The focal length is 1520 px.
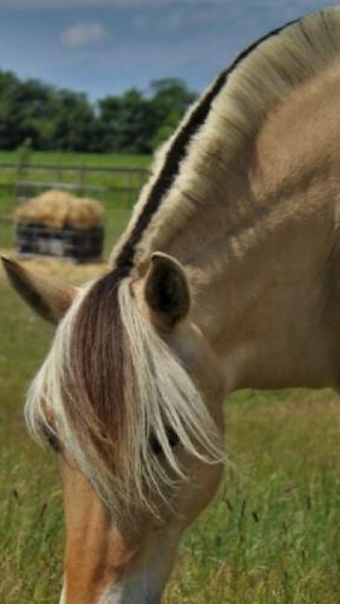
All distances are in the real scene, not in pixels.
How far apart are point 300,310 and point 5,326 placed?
56.7 ft

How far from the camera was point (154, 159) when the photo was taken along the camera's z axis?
4.48 m

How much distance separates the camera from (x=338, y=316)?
4.35 metres

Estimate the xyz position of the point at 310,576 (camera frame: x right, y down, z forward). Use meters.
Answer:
(0.52, 1.01, 5.53)

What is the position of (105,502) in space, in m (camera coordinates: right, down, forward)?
(-0.16, 0.51, 3.85)

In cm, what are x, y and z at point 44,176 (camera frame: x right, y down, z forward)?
(-528, -525, 6437)

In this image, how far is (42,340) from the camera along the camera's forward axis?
2029 centimetres

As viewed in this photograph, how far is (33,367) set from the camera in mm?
17381

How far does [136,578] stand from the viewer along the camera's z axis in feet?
12.8

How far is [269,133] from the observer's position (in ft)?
14.2

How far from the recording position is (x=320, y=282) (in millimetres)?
4333

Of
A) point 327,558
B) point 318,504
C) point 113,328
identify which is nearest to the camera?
point 113,328

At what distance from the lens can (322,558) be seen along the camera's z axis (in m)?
5.99

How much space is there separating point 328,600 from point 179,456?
152 centimetres

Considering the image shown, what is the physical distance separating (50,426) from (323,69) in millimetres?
1344

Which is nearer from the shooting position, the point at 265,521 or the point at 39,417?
the point at 39,417

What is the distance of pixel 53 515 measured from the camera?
6.30 m

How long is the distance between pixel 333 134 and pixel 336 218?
0.80 ft

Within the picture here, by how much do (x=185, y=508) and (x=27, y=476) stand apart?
378cm

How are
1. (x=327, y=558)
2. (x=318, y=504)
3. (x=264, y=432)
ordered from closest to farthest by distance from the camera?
(x=327, y=558)
(x=318, y=504)
(x=264, y=432)

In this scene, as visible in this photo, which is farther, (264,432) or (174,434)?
(264,432)

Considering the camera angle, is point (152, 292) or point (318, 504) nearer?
point (152, 292)

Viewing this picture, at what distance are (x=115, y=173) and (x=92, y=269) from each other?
1521 inches
